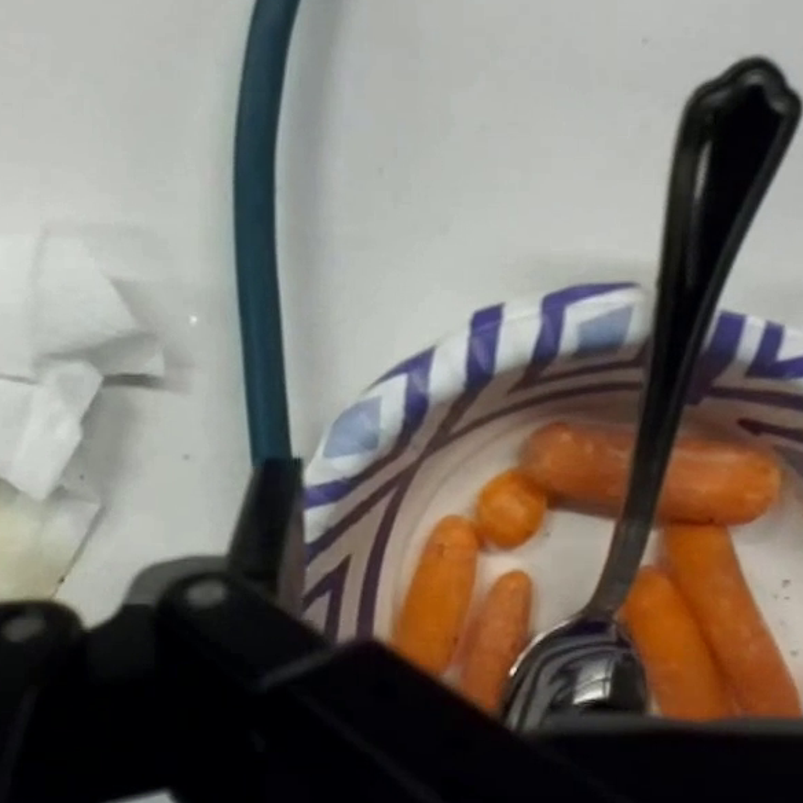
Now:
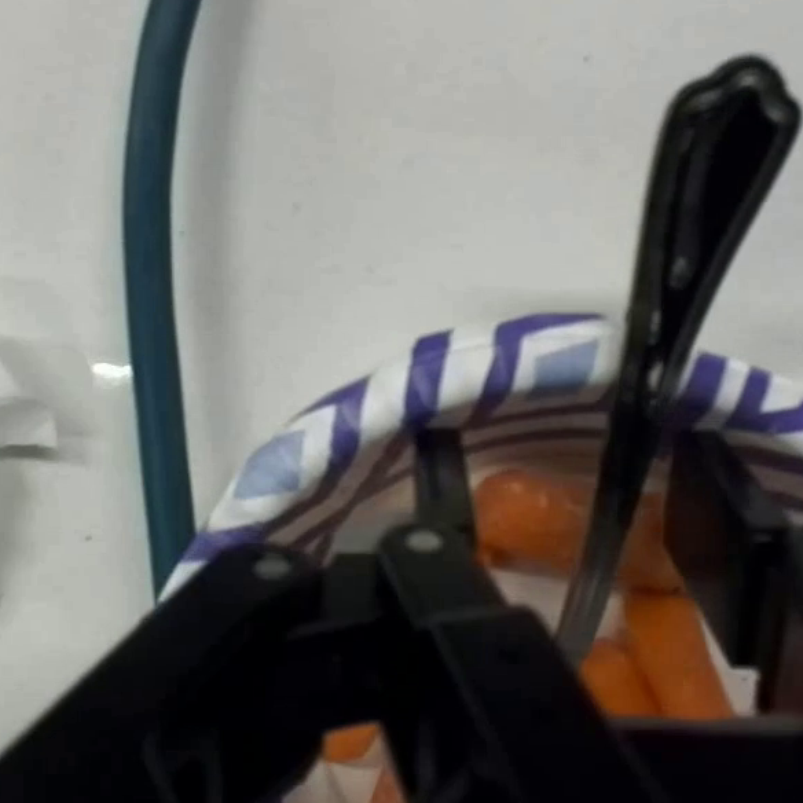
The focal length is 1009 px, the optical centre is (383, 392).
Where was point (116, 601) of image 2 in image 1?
[209, 514]
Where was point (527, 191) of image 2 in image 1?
[586, 159]
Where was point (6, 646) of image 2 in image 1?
[112, 550]
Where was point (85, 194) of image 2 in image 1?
[193, 152]
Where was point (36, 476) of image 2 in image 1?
[142, 402]
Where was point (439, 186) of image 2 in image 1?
[508, 152]
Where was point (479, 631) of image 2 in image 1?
on the gripper
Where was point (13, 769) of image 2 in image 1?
on the gripper
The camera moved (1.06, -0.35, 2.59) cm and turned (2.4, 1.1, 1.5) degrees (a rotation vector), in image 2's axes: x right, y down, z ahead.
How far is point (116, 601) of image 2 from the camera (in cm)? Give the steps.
In image 1: (209, 514)
Lens distortion: small
Corrected for the turn = (209, 514) rotated by (-2.4, -1.1, -1.5) degrees = (192, 562)
Parallax in x = 192 - 116 = 76 px
Pixels from centre = 192 - 383 = -191 px
Depth = (focal length · move right - pixels from centre · move ahead) / parallax = (1009 · 1.06 - (-191) · 2.59) / 76 = (1069.54 - (-494.69)) / 76 = 1564.23 / 76 = 20.6 cm
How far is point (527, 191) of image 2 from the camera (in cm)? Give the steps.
In image 1: (586, 159)
Lens distortion: small
Corrected for the turn = (586, 159) rotated by (-2.4, -1.1, -1.5) degrees = (559, 199)
Parallax in x = 559 - 527 = 32 px
Pixels from centre = 559 - 383 = 176 px
Depth = (focal length · move right - pixels from centre · move ahead) / parallax = (1009 · 1.06 - 176 · 2.59) / 32 = (1069.54 - 455.84) / 32 = 613.7 / 32 = 19.2 cm
